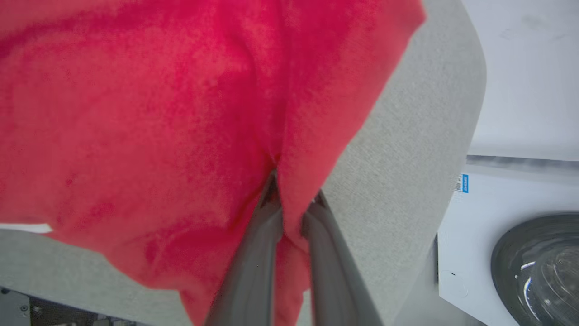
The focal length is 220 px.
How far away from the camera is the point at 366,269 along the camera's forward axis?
23.1 centimetres

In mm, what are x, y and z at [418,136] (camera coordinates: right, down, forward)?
(146, -27, 247)

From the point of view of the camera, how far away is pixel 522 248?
0.590 meters

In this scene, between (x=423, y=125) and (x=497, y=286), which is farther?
(x=497, y=286)

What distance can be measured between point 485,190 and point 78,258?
36.14 inches

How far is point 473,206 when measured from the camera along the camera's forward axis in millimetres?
703

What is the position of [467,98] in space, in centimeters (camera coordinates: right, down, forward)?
(26.0, -8.8, 31.3)

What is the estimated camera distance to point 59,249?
0.120 m

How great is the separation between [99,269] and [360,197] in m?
0.203

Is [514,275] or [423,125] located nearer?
[423,125]

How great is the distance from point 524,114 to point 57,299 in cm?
90.6

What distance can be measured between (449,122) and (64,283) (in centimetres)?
39.6

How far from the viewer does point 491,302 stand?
70.1cm

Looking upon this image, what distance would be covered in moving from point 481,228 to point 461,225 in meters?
0.058

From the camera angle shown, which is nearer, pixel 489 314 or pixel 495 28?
pixel 495 28

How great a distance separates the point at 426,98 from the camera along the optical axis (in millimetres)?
248

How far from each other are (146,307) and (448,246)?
976 mm

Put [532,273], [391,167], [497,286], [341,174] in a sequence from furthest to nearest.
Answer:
[497,286] > [532,273] > [391,167] > [341,174]

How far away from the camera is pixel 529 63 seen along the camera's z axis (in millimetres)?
458

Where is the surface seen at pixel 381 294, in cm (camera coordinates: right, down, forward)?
(10.7, 15.4, 25.0)

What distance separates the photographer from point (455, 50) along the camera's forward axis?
0.929 feet

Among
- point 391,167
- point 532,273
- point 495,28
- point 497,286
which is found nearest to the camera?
point 391,167

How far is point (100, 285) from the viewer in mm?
131
